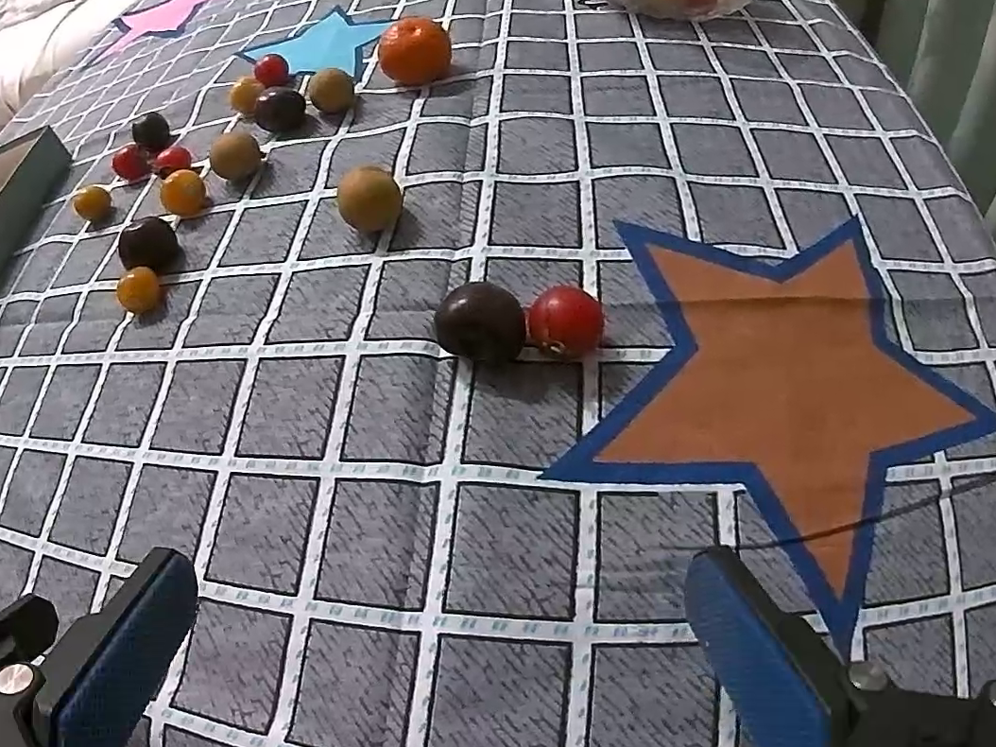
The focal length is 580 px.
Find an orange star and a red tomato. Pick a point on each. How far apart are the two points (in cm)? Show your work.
Orange star: pixel (784, 395), depth ≈ 15.8 cm
Red tomato: pixel (564, 321), depth ≈ 16.7 cm
Offset in the image plane ≈ 7.4 cm
Depth offset = 16.7 − 15.8 = 0.9 cm
Total distance = √(offset in the image plane² + depth offset²) = √(7.4² + 0.9²) = 7.5 cm
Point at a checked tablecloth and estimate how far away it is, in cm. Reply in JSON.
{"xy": [454, 594], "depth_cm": 14.9}
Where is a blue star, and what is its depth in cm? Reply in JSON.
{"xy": [317, 43], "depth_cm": 33.9}
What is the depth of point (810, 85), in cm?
23.2
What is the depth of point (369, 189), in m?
0.21
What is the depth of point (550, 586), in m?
0.14
